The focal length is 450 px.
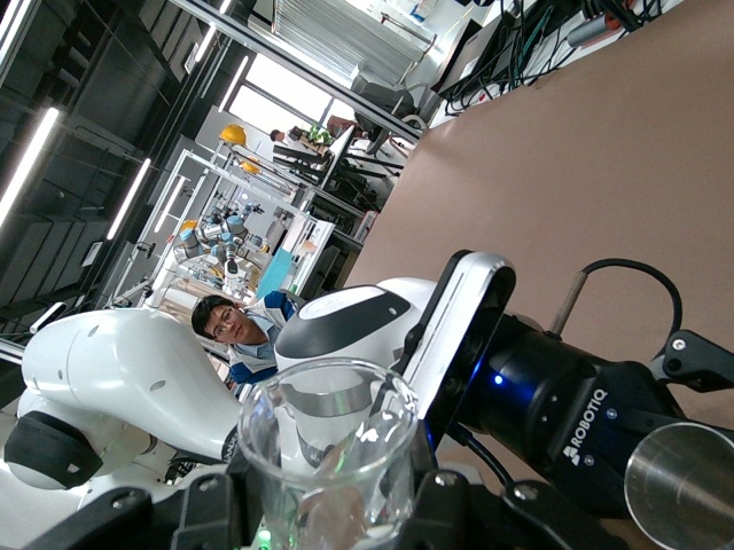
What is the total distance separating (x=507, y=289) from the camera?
0.247 metres

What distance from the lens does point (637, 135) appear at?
1.733 ft

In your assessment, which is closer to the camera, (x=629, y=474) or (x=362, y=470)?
(x=362, y=470)

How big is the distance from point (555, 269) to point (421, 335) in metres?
0.362

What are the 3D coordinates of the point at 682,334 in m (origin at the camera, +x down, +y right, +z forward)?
(0.028, 0.156, 0.218)

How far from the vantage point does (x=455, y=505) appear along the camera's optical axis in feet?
0.337

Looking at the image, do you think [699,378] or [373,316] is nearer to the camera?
[699,378]

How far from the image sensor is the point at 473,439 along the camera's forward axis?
28.1cm

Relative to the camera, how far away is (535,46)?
0.948m

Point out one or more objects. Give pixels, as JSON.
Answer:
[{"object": "tiny clear glass cup", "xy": [329, 457]}]

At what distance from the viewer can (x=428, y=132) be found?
4.601 feet

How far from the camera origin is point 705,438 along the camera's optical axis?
0.572 feet

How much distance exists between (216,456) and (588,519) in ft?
1.278

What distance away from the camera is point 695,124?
455 millimetres

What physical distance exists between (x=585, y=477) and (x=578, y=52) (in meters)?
0.777

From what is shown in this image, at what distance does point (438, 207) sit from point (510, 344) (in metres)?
0.779

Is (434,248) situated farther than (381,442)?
Yes

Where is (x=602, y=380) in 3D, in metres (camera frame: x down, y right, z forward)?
(0.056, 0.126, 0.238)
